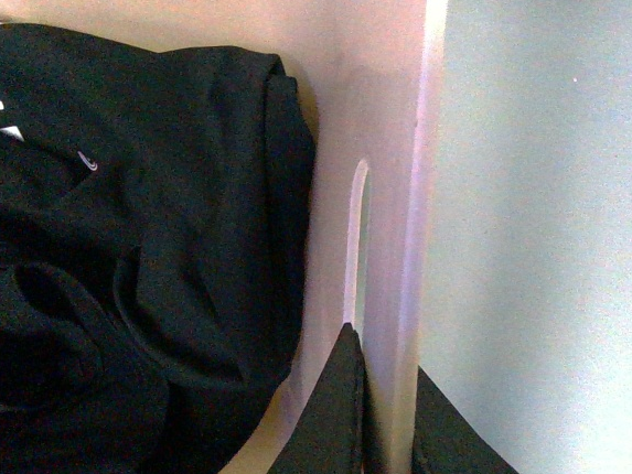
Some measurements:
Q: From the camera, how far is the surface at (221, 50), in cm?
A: Somewhere near 19.2 cm.
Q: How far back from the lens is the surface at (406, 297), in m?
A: 0.071 m from the camera.
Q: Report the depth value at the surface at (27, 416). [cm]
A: I'd say 22.2 cm.
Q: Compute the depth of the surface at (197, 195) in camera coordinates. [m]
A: That's 0.192 m.
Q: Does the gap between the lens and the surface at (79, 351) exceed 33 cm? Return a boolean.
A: False
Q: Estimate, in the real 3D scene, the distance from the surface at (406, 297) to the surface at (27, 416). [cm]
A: 23.6 cm
